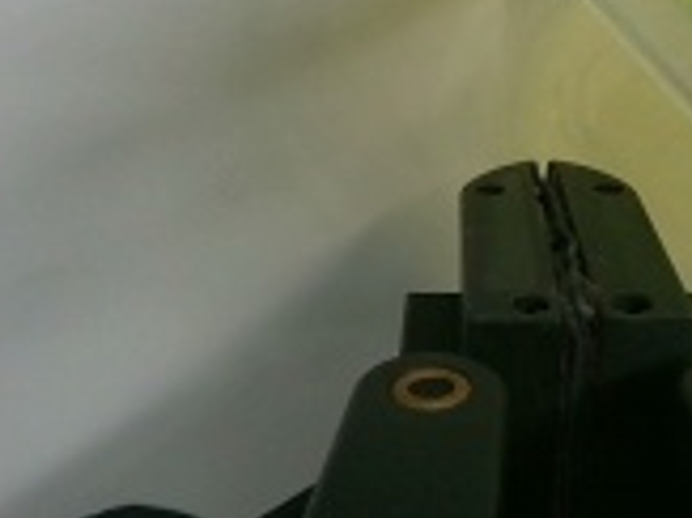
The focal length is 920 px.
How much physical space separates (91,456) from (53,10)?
0.06 meters

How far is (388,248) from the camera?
120mm

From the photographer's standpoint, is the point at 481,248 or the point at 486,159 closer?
the point at 481,248

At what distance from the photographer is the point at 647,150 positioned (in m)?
0.13

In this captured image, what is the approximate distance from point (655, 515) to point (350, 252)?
0.174 feet

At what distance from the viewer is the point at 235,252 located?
0.12 meters

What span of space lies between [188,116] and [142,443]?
4.2cm

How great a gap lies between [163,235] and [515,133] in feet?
0.16

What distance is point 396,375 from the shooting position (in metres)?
0.07

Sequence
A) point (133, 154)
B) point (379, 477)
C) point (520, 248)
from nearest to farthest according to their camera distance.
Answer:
point (379, 477) < point (520, 248) < point (133, 154)

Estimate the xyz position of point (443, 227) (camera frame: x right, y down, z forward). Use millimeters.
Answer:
(13, -4, 122)

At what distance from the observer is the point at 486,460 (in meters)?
0.06

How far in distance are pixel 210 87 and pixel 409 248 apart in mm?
34

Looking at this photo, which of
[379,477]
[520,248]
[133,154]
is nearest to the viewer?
[379,477]

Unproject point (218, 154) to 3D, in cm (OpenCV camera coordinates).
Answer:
(-1.6, -1.4, 12.1)

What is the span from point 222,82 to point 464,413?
71 millimetres

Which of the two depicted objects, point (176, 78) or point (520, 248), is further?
point (176, 78)

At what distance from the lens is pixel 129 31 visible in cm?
12.6

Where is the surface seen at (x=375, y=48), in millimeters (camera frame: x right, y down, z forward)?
(5, -30, 131)

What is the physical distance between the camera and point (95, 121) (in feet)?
0.40

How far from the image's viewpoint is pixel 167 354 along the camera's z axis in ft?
0.36

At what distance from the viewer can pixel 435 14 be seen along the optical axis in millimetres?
134

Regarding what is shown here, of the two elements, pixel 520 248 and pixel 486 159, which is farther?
pixel 486 159
